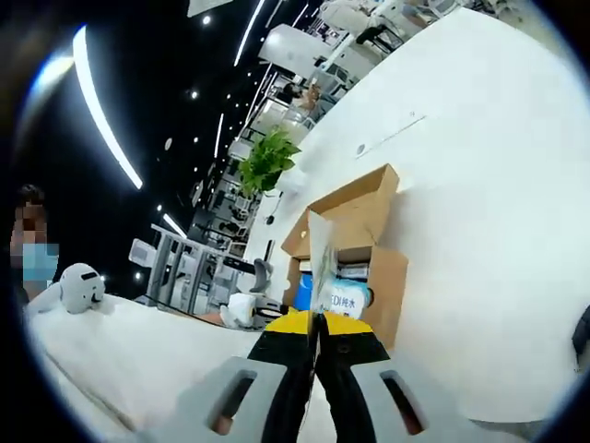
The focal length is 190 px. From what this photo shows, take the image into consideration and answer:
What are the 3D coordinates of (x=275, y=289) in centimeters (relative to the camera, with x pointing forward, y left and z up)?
(77.9, 14.1, -26.6)

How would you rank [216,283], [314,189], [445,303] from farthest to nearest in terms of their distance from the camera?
[216,283], [314,189], [445,303]

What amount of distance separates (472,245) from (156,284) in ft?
9.054

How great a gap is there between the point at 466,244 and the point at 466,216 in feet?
0.141

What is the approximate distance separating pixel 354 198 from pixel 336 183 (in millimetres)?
219

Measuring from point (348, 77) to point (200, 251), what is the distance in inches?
132.66

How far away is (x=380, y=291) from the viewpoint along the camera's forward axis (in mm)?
256

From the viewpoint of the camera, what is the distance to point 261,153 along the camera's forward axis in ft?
2.713

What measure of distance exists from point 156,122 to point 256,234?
2.436 m

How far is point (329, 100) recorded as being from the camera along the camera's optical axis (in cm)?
252.5

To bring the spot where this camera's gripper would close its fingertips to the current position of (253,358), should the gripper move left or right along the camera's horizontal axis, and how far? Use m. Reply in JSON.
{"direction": "left", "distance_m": 0.033}

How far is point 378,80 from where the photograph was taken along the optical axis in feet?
1.990

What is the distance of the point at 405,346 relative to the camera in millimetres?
231

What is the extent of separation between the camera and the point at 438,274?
0.768ft

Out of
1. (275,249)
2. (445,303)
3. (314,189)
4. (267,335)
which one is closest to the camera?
(267,335)

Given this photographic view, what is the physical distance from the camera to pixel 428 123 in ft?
1.088

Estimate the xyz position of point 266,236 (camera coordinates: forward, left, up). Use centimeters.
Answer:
(121.8, 26.7, -6.9)

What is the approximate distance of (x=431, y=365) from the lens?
0.178 meters

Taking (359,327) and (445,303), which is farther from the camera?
(445,303)

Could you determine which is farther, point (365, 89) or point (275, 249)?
point (275, 249)

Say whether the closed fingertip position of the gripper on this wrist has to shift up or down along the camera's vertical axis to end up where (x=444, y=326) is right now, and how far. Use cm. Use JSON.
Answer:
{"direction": "down", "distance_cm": 8.1}

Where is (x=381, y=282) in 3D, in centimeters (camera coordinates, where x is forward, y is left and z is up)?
(25.9, -10.4, -8.2)

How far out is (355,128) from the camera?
650mm

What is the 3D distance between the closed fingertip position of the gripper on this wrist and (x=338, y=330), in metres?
0.045

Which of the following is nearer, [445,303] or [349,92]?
[445,303]

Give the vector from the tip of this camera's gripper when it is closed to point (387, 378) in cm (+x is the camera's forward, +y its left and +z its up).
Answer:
(-7.7, -1.8, -0.1)

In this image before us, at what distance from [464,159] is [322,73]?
128.51 inches
